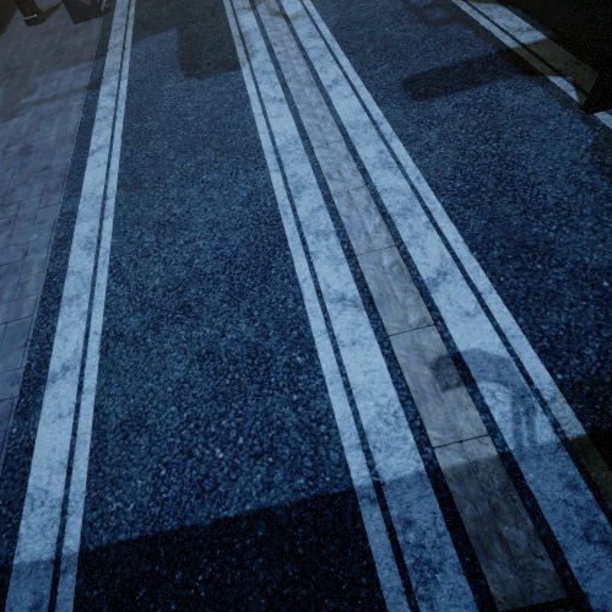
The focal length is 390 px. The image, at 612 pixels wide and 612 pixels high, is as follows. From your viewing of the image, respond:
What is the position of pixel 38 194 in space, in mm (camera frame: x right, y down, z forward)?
(-5212, -2172, 7056)

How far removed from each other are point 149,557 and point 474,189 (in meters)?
5.98

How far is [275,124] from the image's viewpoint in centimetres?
721

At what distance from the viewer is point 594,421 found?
160 inches

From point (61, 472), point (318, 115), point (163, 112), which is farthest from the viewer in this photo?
point (163, 112)

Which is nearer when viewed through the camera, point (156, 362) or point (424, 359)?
point (424, 359)

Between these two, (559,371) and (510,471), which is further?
(559,371)

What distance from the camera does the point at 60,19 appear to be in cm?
1202

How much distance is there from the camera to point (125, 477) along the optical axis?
424cm

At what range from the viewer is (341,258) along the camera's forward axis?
5445mm

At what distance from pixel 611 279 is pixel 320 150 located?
14.4 feet

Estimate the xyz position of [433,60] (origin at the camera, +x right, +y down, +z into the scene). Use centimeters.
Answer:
(248, -484, 761)

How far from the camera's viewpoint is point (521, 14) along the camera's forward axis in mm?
8062

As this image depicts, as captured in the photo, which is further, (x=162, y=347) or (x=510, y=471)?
(x=162, y=347)

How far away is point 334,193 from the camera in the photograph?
6038 mm

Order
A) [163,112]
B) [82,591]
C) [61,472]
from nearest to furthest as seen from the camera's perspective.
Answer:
[82,591] → [61,472] → [163,112]

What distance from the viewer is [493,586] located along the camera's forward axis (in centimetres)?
351

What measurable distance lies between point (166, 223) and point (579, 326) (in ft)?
18.7

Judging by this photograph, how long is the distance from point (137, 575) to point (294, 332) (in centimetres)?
287

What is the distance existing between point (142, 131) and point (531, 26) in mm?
8091

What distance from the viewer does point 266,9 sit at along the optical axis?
996 cm

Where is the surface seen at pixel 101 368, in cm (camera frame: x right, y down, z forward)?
(-267, 80, 495)

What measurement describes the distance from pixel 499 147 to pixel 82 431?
7.01 m
